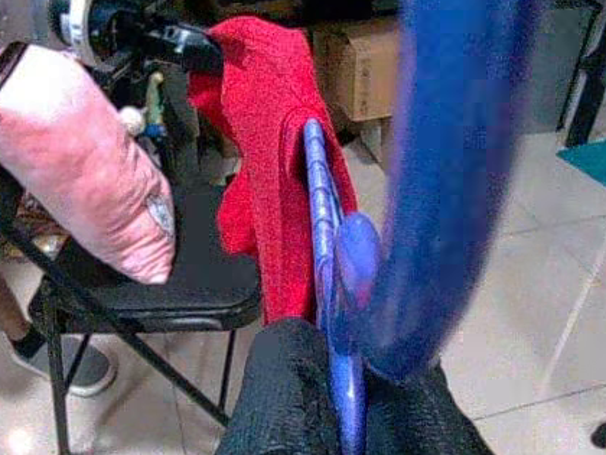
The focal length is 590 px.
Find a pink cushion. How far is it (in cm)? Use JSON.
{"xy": [52, 129], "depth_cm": 76.2}
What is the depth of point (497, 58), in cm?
6.1
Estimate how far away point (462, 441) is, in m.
0.07
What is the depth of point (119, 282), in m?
0.92
